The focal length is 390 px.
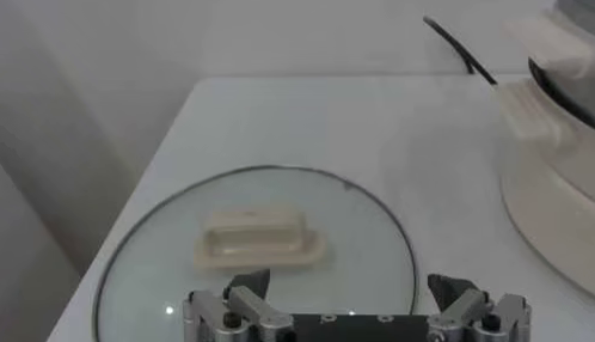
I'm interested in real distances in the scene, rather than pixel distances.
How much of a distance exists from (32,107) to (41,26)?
15.3 cm

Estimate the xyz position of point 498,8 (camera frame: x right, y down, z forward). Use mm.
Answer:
(303, -243, 573)

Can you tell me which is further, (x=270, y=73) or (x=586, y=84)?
(x=270, y=73)

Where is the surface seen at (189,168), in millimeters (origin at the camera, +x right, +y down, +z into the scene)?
(-130, -3, 488)

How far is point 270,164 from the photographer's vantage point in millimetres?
482

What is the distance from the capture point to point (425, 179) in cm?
44.7

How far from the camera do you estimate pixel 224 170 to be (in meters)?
0.480

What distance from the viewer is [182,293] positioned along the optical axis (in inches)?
13.65

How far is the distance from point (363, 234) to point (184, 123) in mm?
314

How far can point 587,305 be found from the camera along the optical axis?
31.2cm

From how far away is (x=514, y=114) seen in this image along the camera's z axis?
12.29 inches

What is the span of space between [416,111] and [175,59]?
0.386 meters

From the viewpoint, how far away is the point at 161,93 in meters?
0.683

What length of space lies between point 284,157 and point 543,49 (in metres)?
0.304

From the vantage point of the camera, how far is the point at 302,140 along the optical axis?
0.516m

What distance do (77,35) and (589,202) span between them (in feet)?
2.285

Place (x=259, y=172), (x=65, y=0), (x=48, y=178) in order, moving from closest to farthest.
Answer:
(x=259, y=172) → (x=65, y=0) → (x=48, y=178)

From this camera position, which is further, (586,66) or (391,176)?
(391,176)

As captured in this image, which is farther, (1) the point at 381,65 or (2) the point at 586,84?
(1) the point at 381,65

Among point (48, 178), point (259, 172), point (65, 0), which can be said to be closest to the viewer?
point (259, 172)

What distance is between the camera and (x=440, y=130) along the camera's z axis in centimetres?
51.8

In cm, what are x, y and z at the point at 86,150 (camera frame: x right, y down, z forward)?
(-38.9, -3.8, 76.0)

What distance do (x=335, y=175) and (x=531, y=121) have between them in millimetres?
215
